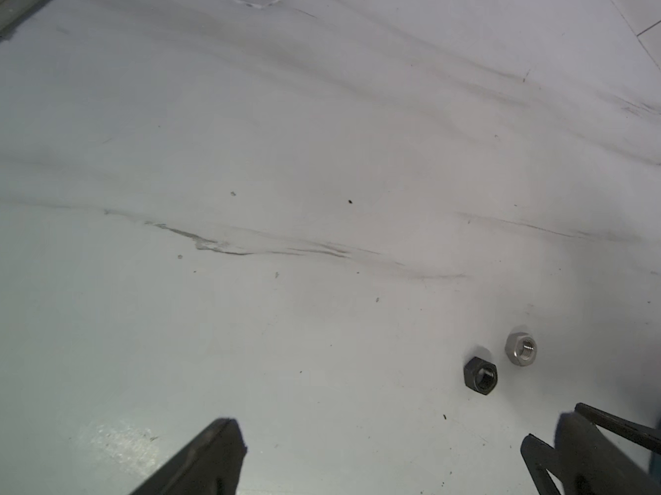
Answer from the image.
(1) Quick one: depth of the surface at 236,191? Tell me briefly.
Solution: 224mm, roughly.
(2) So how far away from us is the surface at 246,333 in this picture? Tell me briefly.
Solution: It's 221mm away.
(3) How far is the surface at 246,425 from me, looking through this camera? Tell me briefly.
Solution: It's roughly 218mm from the lens.
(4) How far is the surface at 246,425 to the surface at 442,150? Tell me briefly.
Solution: I get 231mm.
